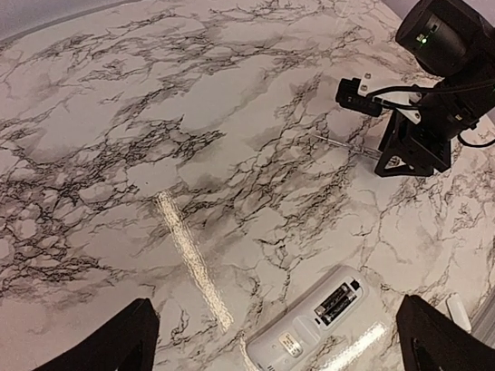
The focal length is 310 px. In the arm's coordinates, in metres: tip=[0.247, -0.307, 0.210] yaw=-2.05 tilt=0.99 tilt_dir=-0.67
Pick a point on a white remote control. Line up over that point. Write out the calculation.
White remote control: at (281, 347)
Spot straight below the gripper: (219, 323)
Offset right in the picture ≈ 0.056 m
Offset up in the picture ≈ -0.023 m
Picture right, in the arm's axes = (cos(yaw), sin(yaw)) = (cos(-2.05), sin(-2.05)) = (-0.461, -0.887)
Picture up, in the arm's axes = (-sin(yaw), cos(yaw)) = (0.887, -0.461)
Move = offset right · picture right + offset up · picture up = 0.056 · (-0.461, -0.887) + (-0.023) · (0.887, -0.461) = (-0.046, -0.039) m
Target = tip + move = (0.247, -0.307) + (-0.046, -0.039) = (0.201, -0.346) m
Distance to move = √((-0.046)² + (-0.039)²) = 0.060 m
Lined up before the move (within 0.02 m)? 0.060 ≥ 0.02, so no
